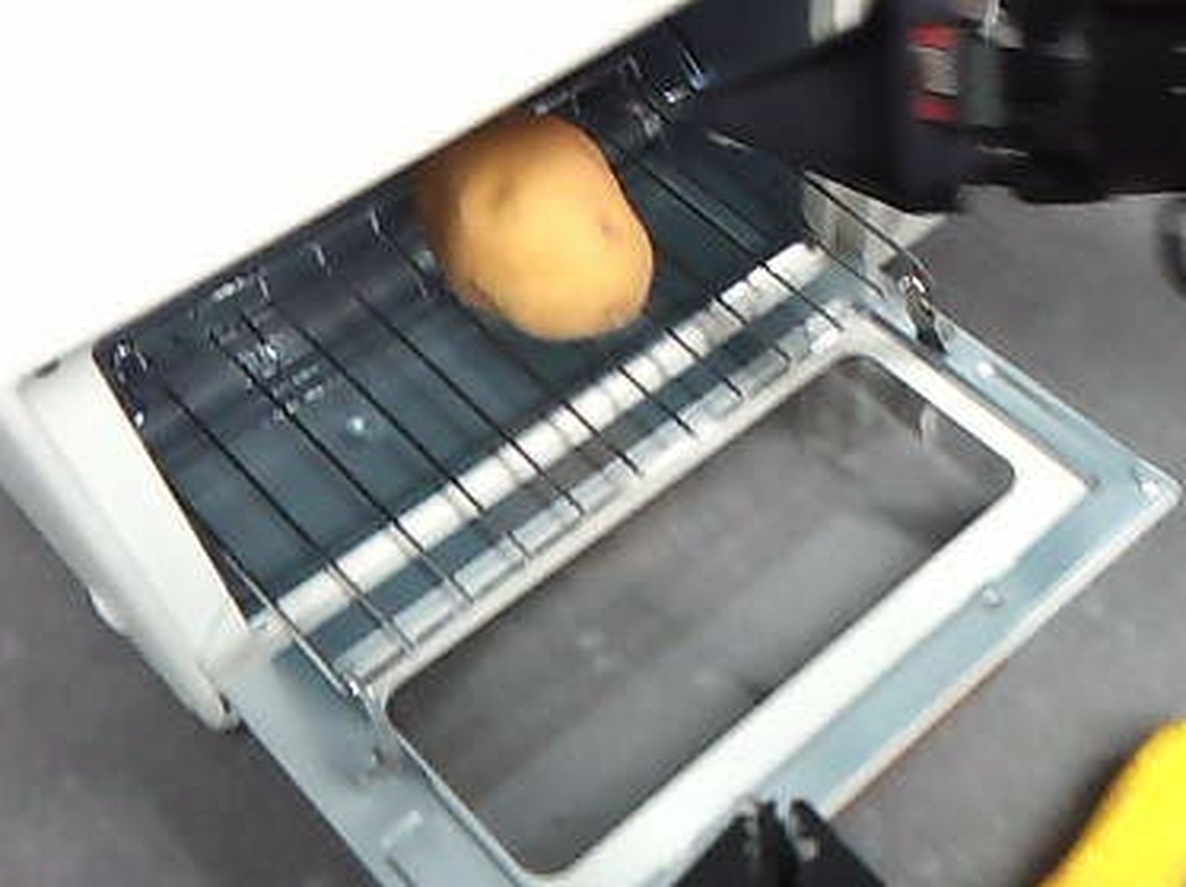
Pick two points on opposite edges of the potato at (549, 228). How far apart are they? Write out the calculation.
Physical span ~ 6.3 cm
Endpoints: (448, 278), (622, 192)
Apparent span = sqrt((622 - 448)**2 + (278 - 192)**2) = 194 px
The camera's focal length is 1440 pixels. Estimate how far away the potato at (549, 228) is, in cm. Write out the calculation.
Distance = focal length * physical span / apparent span = 1440 * 6.3 / 194 = 46.8 cm
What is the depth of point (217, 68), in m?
0.385
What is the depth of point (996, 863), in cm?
48.5
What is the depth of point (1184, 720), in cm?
51.6
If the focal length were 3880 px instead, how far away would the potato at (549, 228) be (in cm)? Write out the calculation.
Distance = focal length * physical span / apparent span = 3880 * 6.3 / 194 = 126.0 cm
